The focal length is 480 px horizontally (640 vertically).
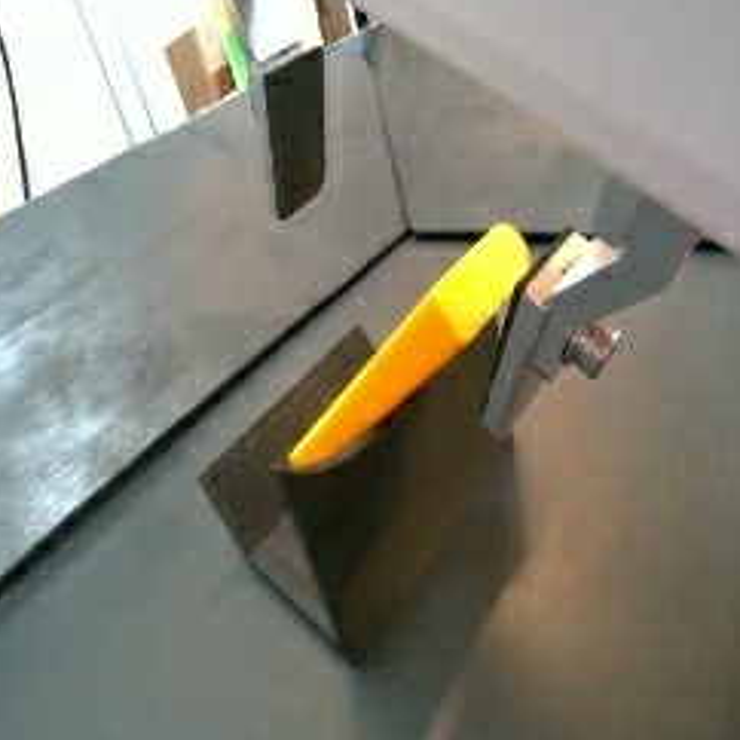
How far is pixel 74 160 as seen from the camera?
48.5 cm

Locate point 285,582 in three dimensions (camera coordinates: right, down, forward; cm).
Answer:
(-3.8, 7.3, 21.6)

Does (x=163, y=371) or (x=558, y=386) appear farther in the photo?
(x=163, y=371)

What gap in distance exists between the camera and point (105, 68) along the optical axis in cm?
48.4

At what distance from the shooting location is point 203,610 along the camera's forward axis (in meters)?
0.229

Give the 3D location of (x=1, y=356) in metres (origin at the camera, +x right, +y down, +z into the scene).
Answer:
(-0.264, -0.007, 0.334)

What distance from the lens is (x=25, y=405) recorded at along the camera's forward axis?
0.327 meters

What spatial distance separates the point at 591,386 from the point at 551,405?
0.022 meters

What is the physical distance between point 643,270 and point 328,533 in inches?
4.52

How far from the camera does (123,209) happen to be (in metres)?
0.408

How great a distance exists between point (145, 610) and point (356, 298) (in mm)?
260

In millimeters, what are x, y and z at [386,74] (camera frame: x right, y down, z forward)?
(19, -256, 557)

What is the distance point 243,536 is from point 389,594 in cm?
8.4

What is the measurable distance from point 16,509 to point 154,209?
212mm

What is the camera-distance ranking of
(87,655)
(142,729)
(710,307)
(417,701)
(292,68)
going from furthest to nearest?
(710,307) > (87,655) > (142,729) > (417,701) > (292,68)

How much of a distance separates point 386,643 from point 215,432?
204 mm

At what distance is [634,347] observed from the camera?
264 millimetres

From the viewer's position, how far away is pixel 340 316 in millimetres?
417

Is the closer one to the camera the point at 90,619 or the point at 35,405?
the point at 90,619

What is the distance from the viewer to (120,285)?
381mm

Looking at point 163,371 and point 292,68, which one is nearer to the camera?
point 292,68

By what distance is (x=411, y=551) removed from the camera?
0.200 m

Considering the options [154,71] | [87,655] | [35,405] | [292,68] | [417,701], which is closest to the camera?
[292,68]
